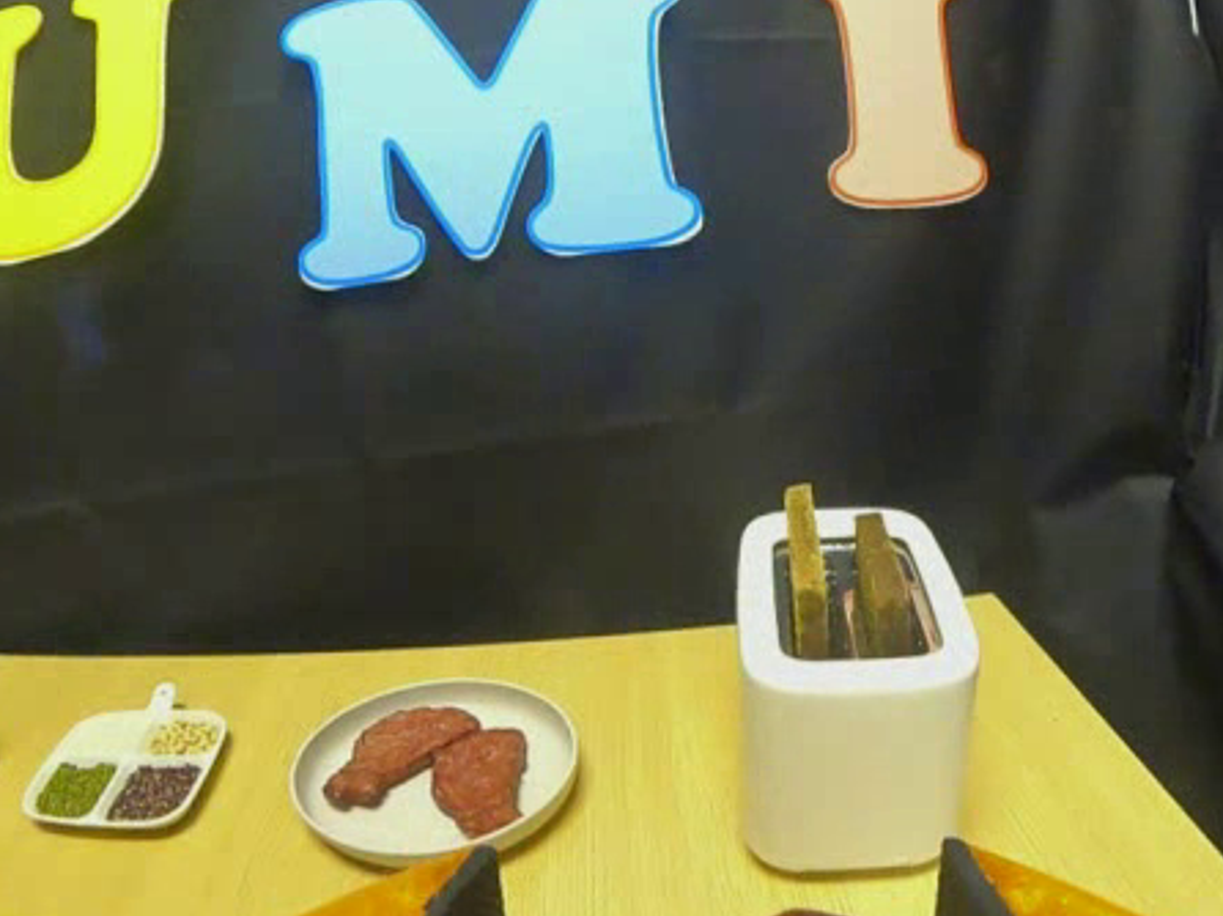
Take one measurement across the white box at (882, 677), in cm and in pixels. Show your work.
Physical size ~ 11.7 cm
Opposite edges: (740, 682), (976, 675)
Size in pixels = sqrt((976 - 740)**2 + (682 - 675)**2) = 236 px
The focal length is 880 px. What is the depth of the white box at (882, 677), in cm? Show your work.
Distance from the camera = focal length * physical size / size in pixels = 880 * 11.7 / 236 = 43.6 cm
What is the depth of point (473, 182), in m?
0.703
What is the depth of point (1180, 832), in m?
0.444
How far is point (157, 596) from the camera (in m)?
0.746
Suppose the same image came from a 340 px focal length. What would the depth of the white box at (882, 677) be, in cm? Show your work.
Distance from the camera = focal length * physical size / size in pixels = 340 * 11.7 / 236 = 16.9 cm
